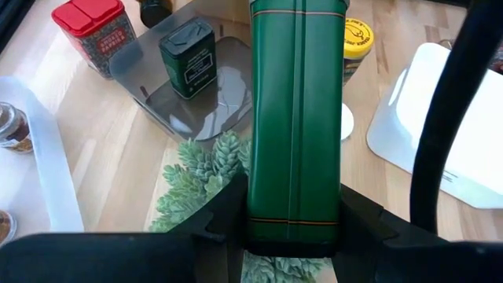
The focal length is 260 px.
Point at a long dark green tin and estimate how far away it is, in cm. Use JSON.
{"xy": [295, 102], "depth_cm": 7.9}
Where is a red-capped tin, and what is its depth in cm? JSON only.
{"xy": [93, 31], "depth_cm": 27.6}
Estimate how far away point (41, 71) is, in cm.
33.4
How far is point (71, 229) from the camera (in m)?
0.248
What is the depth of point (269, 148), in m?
0.080
